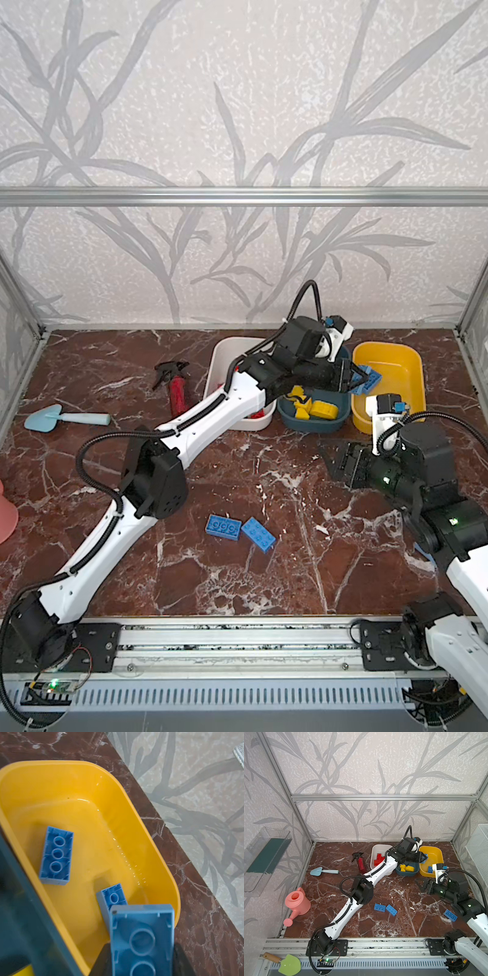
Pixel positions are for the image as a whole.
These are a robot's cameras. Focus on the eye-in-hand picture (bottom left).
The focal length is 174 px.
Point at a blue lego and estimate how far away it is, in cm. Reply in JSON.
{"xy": [141, 957], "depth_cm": 8.2}
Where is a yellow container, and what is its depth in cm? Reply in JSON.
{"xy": [70, 788], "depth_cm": 25.8}
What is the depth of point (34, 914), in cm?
15.1
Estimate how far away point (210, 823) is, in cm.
42.6
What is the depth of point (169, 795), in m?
0.451
